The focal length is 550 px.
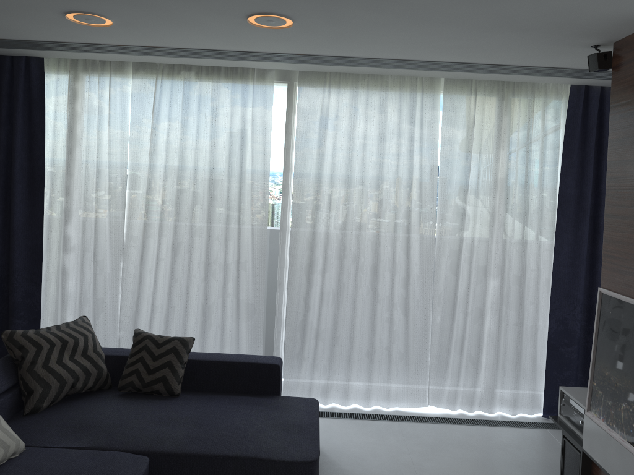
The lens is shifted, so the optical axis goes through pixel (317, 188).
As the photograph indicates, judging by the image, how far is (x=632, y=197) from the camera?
2751 millimetres

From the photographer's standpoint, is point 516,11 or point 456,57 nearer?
point 516,11

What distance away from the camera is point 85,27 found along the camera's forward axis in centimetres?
325

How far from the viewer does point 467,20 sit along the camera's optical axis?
2749 mm

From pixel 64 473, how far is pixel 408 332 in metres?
2.50

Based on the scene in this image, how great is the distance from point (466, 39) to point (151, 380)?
2782mm

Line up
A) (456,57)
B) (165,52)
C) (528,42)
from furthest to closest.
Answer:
(165,52) > (456,57) > (528,42)

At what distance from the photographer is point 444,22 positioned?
281 centimetres

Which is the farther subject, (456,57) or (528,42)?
(456,57)

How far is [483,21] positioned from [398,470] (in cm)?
261

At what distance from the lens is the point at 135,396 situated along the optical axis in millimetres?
3372

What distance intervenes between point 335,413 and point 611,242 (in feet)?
7.58

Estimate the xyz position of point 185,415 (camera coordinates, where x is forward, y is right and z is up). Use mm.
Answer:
(3103, -747, -1291)

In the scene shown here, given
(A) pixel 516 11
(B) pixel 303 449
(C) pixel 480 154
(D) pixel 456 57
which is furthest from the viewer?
(C) pixel 480 154

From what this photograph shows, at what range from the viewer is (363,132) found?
419cm

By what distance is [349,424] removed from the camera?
12.8ft

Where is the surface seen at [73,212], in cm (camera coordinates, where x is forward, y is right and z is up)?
(424, -189, -18)

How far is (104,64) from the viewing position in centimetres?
421

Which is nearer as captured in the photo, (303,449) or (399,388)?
(303,449)

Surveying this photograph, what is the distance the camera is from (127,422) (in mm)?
2976

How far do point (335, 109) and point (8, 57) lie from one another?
2516 mm

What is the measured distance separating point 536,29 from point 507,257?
6.43 ft

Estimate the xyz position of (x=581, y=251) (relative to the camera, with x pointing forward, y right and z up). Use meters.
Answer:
(4.15, 2.00, -0.48)
